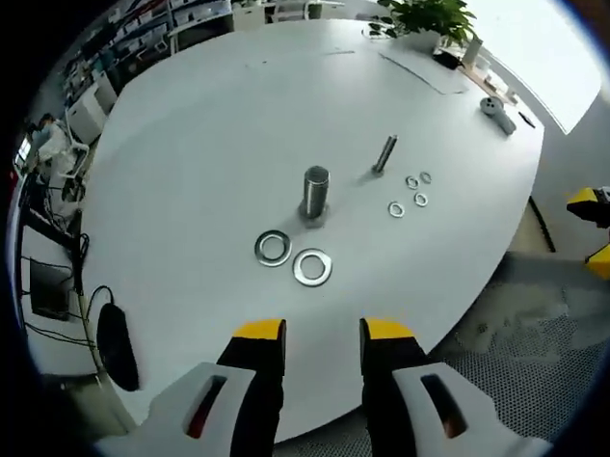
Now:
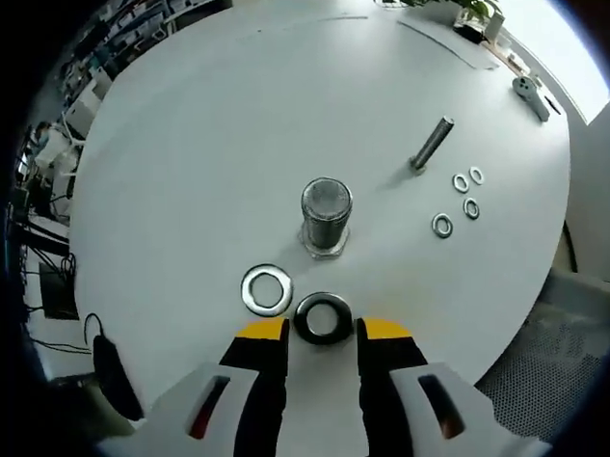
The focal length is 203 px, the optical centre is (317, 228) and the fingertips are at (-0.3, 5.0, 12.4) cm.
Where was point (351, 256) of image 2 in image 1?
[331, 226]
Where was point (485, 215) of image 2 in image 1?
[432, 205]
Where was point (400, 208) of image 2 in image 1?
[365, 198]
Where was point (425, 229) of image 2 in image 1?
[383, 212]
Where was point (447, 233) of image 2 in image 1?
[400, 215]
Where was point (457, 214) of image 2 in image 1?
[408, 203]
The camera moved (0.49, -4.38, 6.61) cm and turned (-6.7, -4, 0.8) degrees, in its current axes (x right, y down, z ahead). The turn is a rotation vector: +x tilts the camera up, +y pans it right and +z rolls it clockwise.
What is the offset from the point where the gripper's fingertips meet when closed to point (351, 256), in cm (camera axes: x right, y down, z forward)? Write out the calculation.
In image 1: (331, 226)
Lens distortion: small
Corrected for the turn = (331, 226) rotated by (6.7, 4, -0.8) degrees = (345, 202)
Disparity in y = 202 - 256 = -54 px
Pixels from centre = 202 - 228 = -26 px
Depth = (focal length * move down - pixels from centre * move ahead) / disparity = (203 * (-4.38) - (-26) * 6.61) / (-54) = (-889.14 - (-171.86)) / (-54) = -717.28 / (-54) = 13.3 cm
Right of the camera = (x - centre x) * depth / focal length = (351 - 317) * 13.3 / 203 = 2.2 cm
Down from the camera = (y - centre y) * depth / focal length = (256 - 228) * 13.3 / 203 = 1.8 cm
From the fingertips = (right, down, depth) - fingertips = (2.2, 1.8, 13.3) - (-0.3, 5.0, 12.4) = (2.5, -3.2, 0.9) cm
If I closed now, would that point be between the fingertips? no
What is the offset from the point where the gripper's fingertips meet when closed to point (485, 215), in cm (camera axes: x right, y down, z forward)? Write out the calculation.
In image 1: (432, 205)
Lens distortion: significant, but it mostly cancels in the depth
Corrected for the turn = (432, 205) rotated by (6.7, 4, -0.8) degrees = (454, 177)
Disparity in y = 177 - 215 = -38 px
Pixels from centre = 177 - 228 = -51 px
Depth = (focal length * move down - pixels from centre * move ahead) / disparity = (203 * (-4.38) - (-51) * 6.61) / (-38) = (-889.14 - (-337.11)) / (-38) = -552.03 / (-38) = 14.5 cm
Right of the camera: about 16.0 cm
Down from the camera: about -1.3 cm
From the fingertips = (right, down, depth) - fingertips = (16.0, -1.3, 14.5) - (-0.3, 5.0, 12.4) = (16.3, -6.3, 2.1) cm
If I closed now, would that point be between the fingertips? no
